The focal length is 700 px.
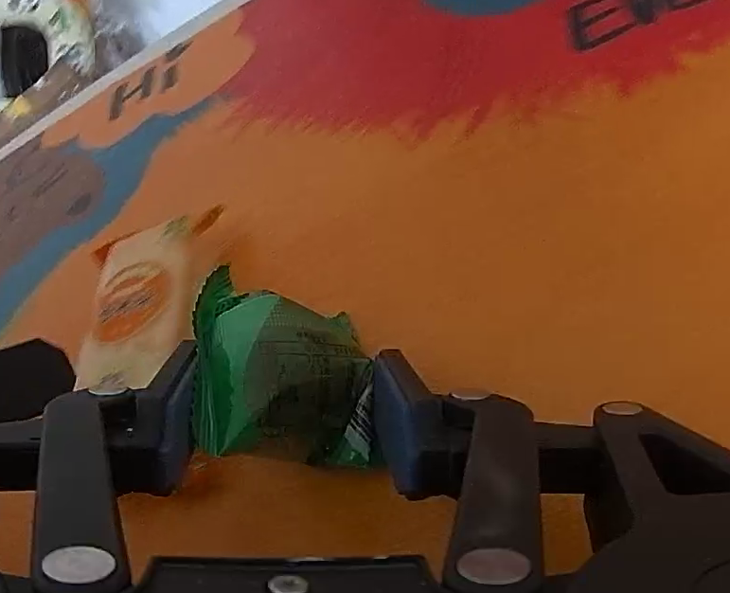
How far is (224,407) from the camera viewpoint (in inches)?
5.06

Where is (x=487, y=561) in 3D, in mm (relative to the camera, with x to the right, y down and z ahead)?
(12, 25, 64)

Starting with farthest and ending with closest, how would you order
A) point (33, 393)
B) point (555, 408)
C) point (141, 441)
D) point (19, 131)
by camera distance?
point (19, 131) → point (555, 408) → point (33, 393) → point (141, 441)

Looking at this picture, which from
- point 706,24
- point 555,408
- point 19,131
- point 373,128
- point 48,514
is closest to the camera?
point 48,514

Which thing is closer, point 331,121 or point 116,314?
point 116,314

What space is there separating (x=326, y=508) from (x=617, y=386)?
0.071 metres

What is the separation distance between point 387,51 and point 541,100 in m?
0.083

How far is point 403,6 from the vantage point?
11.20 inches

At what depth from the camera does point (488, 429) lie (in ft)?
0.303

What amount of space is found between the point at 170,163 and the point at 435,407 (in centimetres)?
22.7

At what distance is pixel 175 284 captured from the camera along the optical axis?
0.669 ft

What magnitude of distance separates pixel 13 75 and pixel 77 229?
4.669ft

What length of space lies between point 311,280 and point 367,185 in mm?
38

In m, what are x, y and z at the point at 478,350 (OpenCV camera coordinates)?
(0.027, 0.013, 0.170)

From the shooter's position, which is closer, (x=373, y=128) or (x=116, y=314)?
(x=116, y=314)

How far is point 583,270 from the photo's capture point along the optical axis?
0.168m

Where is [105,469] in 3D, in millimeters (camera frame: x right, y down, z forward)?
(-29, 20, 76)

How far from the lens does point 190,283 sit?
206 mm

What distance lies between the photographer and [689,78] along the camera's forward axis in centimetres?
18.5

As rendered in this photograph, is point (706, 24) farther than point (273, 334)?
Yes

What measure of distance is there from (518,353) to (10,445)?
0.375ft

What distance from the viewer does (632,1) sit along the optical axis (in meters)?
0.216

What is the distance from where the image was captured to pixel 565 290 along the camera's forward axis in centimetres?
16.8
